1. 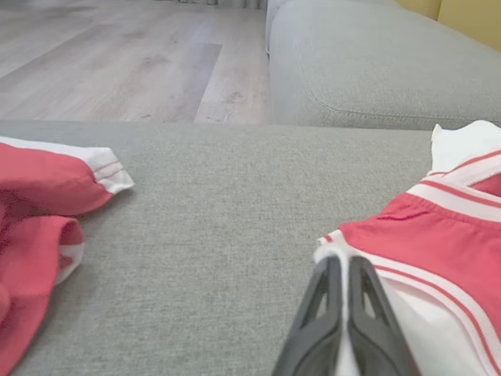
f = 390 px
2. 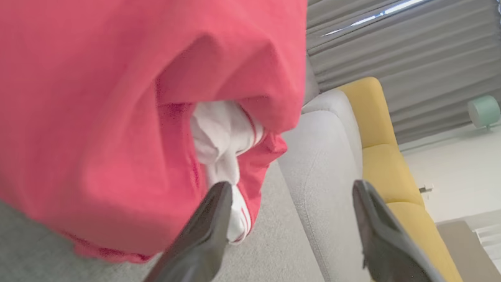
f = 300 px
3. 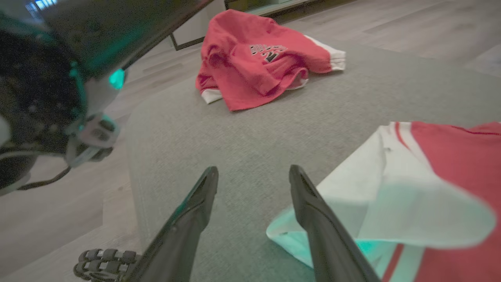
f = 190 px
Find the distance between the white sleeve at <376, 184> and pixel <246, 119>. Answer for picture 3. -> I get 17 cm.
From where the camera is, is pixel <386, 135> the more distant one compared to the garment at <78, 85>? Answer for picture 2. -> Yes.
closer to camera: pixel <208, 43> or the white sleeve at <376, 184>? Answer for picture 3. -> I'd say the white sleeve at <376, 184>.
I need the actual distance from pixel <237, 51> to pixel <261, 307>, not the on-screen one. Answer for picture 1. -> Estimated: 212 cm.
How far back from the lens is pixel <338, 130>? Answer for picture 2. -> About 136 cm from the camera.
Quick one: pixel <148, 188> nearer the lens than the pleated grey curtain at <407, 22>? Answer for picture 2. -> Yes.
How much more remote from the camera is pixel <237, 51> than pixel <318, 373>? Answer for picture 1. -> By about 208 cm.
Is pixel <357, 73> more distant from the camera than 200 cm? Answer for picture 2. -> Yes.
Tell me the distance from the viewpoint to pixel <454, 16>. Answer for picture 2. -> It's roughly 304 cm from the lens.
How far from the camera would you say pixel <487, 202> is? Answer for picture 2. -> It's roughly 173 cm from the lens.
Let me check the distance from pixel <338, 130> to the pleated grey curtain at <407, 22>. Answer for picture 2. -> Best guess: 257 cm.
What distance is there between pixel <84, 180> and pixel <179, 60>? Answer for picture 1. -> That's roughly 183 cm.
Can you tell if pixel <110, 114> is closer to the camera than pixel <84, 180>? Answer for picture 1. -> No.
